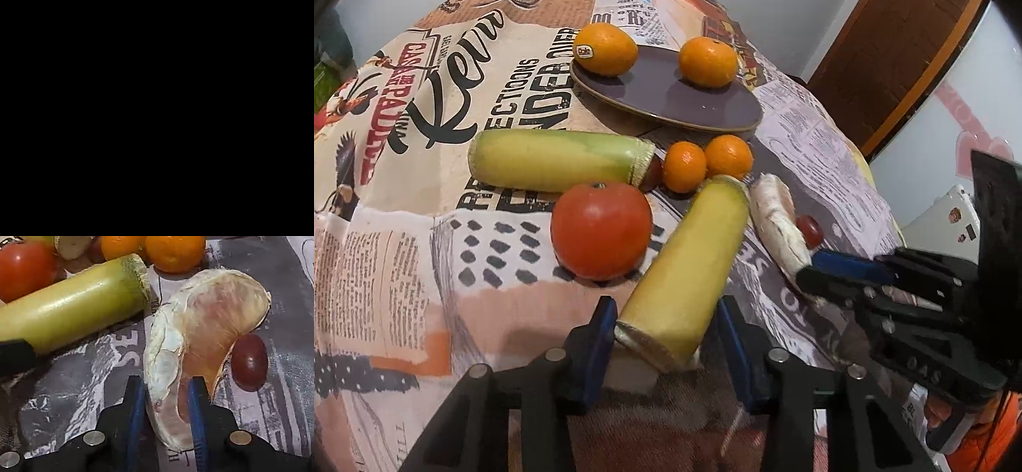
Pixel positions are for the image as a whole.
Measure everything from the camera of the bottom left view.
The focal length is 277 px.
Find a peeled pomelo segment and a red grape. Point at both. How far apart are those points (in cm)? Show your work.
Peeled pomelo segment: at (203, 330), depth ~ 12.5 cm
Red grape: at (249, 363), depth ~ 13.2 cm
Gap across the image ~ 3.0 cm
Depth gap = 13.2 - 12.5 = 0.7 cm
Straight-line distance = sqrt(gap across the image**2 + depth gap**2) = sqrt(3.0**2 + 0.7**2) = 3.1 cm
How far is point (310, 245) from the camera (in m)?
0.180
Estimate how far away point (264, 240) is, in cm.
18.7
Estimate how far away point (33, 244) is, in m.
0.167
